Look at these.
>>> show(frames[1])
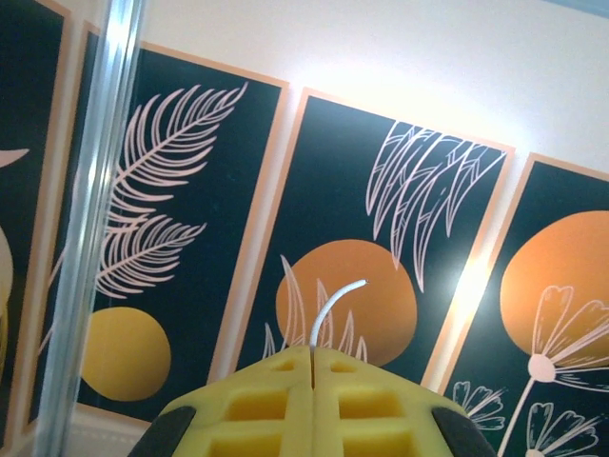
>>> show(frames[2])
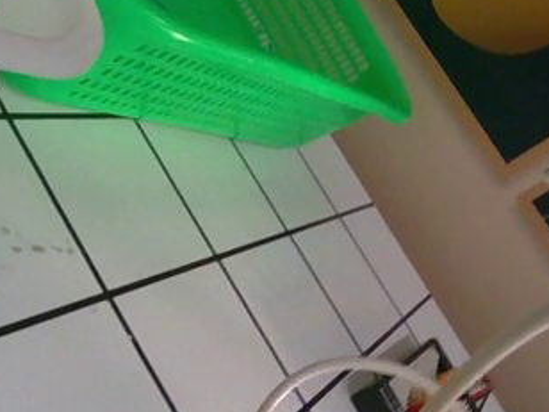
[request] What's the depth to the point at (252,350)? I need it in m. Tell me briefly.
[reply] 0.39 metres or so.
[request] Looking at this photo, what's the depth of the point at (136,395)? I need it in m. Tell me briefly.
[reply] 0.30 metres or so.
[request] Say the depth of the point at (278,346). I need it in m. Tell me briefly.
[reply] Approximately 0.41 metres.
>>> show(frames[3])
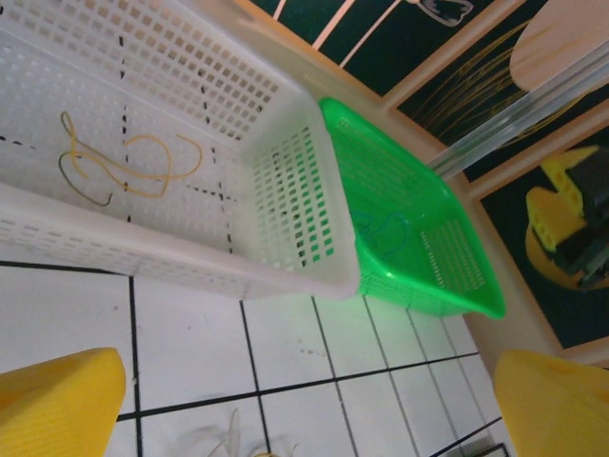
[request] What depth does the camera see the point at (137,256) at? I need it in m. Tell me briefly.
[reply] It's roughly 0.23 metres from the lens.
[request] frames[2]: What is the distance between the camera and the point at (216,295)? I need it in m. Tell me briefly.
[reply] About 0.39 metres.
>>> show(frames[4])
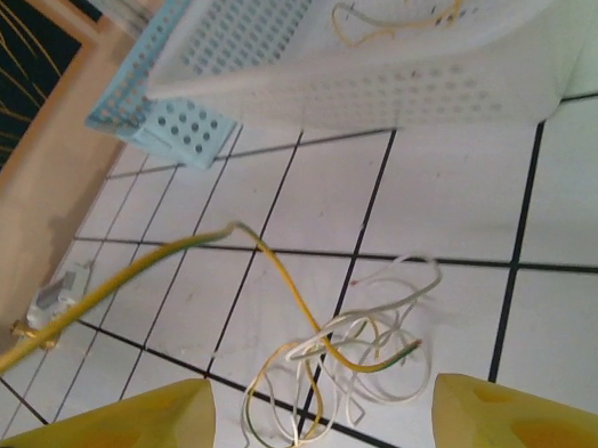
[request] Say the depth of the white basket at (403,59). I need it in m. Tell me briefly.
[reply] The camera is 0.18 metres from the white basket at (403,59).
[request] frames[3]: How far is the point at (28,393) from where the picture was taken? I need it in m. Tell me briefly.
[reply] 0.07 metres or so.
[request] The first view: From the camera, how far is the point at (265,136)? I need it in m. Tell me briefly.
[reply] Looks like 0.57 metres.
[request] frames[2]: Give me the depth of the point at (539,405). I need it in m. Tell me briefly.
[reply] Its depth is about 0.69 metres.
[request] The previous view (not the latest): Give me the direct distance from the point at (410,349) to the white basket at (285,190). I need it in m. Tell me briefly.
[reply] Best guess: 0.28 metres.
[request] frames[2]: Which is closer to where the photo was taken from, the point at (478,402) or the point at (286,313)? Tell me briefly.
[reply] That would be the point at (286,313).
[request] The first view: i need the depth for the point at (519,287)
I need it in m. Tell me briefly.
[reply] I'd estimate 0.59 metres.
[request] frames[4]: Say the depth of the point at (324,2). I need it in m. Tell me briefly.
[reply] About 0.47 metres.
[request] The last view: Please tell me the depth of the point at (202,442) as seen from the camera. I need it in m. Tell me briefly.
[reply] The depth is 0.09 metres.
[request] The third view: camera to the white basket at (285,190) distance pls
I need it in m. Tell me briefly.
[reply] The white basket at (285,190) sits about 0.39 metres away.
